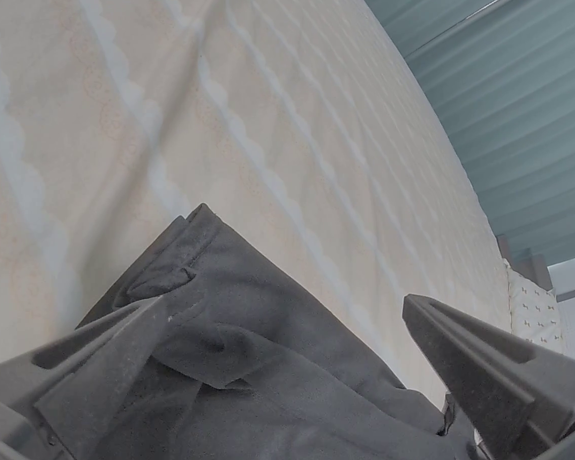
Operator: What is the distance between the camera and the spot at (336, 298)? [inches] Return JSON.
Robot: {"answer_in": 8.8}
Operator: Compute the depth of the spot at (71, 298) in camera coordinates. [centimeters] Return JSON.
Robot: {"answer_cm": 9.8}
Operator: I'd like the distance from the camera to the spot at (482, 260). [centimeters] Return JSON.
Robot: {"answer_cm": 77.2}
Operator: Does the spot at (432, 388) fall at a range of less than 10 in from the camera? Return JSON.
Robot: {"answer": false}
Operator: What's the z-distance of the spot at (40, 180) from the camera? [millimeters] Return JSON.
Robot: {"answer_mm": 95}
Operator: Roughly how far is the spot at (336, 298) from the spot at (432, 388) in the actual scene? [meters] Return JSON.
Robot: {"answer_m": 0.251}
